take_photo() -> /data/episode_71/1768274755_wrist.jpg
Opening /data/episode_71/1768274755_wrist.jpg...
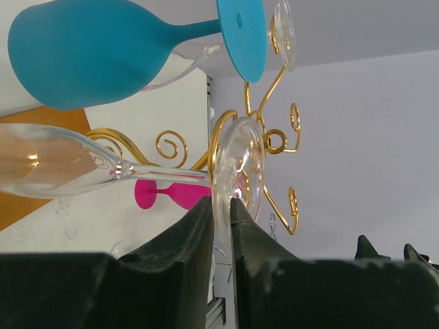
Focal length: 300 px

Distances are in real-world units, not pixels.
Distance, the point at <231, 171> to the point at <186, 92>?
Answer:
~0.697 m
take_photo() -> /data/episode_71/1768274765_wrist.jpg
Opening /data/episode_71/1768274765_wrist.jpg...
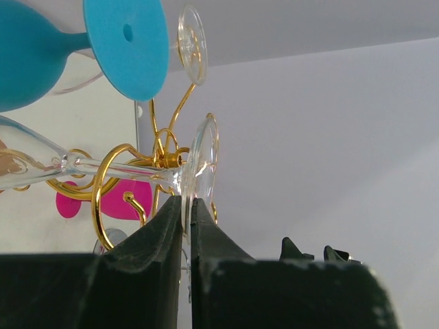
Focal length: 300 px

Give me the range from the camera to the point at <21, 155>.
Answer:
~0.161 m
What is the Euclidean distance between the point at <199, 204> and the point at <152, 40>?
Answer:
~0.113 m
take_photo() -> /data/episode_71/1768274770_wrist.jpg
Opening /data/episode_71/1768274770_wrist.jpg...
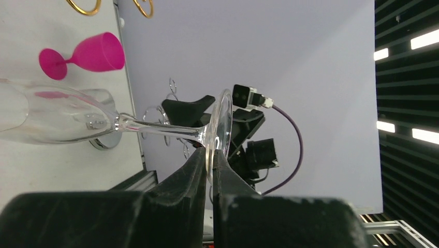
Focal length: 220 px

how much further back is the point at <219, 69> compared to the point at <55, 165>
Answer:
~0.384 m
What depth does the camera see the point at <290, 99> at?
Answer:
~0.881 m
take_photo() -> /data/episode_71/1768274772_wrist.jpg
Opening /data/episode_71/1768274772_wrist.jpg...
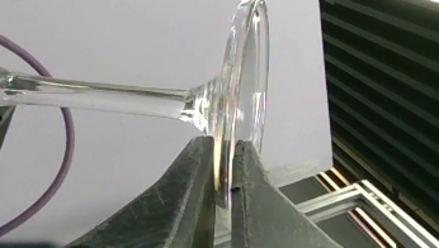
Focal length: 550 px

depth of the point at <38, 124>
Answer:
~0.843 m
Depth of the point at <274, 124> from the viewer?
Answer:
~0.999 m
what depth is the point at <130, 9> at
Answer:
~0.822 m
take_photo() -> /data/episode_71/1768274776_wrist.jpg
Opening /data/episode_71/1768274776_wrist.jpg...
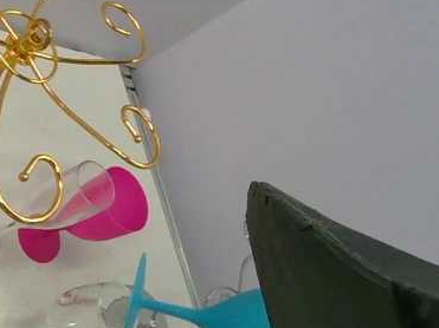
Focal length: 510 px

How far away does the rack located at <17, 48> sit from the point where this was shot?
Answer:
~0.327 m
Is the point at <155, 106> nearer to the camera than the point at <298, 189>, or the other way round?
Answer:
the point at <298, 189>
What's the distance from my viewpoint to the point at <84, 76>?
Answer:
~0.918 m
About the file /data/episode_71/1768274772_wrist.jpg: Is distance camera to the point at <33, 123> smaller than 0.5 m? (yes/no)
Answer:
no
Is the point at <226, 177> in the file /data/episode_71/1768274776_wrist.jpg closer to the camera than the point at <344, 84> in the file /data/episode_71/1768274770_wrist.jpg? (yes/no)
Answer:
no
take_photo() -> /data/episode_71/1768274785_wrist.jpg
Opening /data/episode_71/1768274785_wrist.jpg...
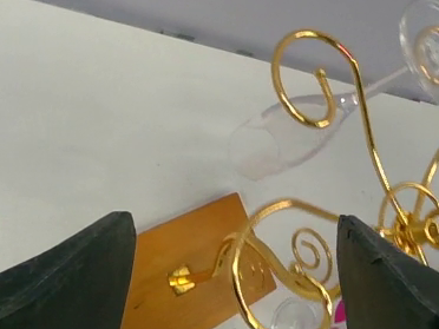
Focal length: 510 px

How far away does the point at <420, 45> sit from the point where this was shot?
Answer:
~0.287 m
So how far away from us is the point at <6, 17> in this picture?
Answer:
~0.517 m
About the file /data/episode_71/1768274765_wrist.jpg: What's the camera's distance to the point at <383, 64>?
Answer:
~0.850 m
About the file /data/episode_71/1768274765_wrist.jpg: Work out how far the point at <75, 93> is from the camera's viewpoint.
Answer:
~0.617 m
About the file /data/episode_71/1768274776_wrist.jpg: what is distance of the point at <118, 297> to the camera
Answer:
~0.522 m
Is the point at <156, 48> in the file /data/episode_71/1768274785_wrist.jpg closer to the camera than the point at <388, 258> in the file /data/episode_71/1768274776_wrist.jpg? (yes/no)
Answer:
no
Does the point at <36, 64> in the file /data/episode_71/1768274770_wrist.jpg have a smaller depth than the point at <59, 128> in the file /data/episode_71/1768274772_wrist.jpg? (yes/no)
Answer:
yes
